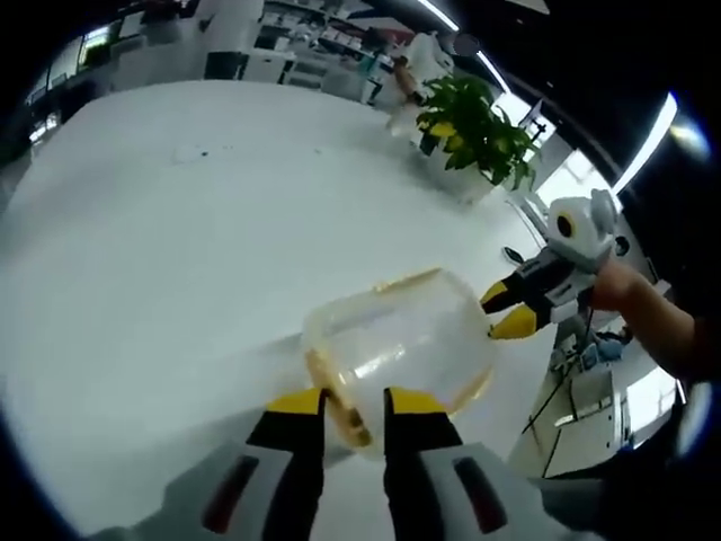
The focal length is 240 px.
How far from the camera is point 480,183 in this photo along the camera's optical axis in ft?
1.707

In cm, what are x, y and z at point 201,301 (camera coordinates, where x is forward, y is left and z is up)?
(17.3, 13.5, -1.9)

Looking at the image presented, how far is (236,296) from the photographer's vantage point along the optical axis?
0.630 feet

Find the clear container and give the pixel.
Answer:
[397, 348]

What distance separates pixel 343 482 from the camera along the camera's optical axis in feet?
0.460

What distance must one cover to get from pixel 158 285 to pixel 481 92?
2.446ft

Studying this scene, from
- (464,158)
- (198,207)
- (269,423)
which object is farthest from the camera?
(464,158)

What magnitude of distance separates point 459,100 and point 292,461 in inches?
26.21

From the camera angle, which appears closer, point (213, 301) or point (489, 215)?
point (213, 301)

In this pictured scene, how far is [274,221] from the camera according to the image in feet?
0.857

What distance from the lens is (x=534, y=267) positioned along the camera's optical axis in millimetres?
215

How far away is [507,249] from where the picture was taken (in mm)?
587

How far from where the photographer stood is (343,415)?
0.366ft

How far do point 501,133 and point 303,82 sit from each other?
2.638 meters

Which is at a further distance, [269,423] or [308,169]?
[308,169]

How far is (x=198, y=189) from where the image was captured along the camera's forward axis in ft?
0.763

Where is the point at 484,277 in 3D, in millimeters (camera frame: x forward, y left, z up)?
(428, -254, 3)

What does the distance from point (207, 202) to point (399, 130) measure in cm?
76.4
